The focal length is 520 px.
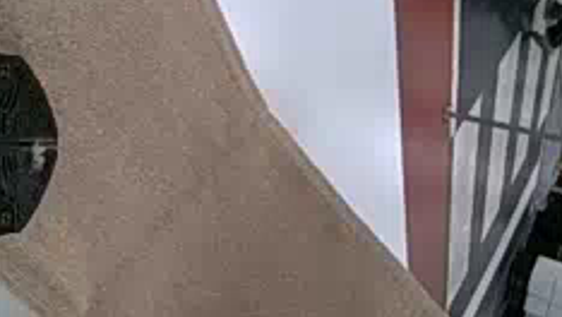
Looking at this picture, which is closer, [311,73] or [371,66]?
[311,73]

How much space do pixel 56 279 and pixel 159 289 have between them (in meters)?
0.060

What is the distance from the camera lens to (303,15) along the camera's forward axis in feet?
1.214

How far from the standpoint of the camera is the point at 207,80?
0.291 metres

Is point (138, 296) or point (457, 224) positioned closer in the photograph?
point (138, 296)

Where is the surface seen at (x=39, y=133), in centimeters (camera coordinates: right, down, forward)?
(-9.4, -1.0, 19.4)

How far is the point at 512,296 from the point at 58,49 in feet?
28.660

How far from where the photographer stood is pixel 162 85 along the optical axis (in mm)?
267

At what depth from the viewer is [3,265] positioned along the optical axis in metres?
0.223

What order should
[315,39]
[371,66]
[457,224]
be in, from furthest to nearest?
[457,224] > [371,66] > [315,39]

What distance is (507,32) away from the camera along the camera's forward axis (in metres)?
4.192

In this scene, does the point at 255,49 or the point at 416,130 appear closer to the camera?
the point at 255,49

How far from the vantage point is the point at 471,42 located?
3.532m

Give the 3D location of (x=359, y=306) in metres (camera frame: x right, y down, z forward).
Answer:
(0.044, 0.085, 0.308)

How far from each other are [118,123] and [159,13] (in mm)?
60

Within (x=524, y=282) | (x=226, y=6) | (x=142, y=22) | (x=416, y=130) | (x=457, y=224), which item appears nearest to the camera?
(x=142, y=22)

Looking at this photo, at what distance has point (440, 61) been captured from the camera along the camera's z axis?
3.178m

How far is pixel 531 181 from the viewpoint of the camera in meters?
7.044

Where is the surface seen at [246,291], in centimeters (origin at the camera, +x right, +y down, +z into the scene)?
(-2.1, 7.7, 30.1)

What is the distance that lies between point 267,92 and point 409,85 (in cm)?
265.2

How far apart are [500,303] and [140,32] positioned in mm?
8299

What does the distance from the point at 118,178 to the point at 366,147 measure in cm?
31.0

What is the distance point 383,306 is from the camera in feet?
1.018
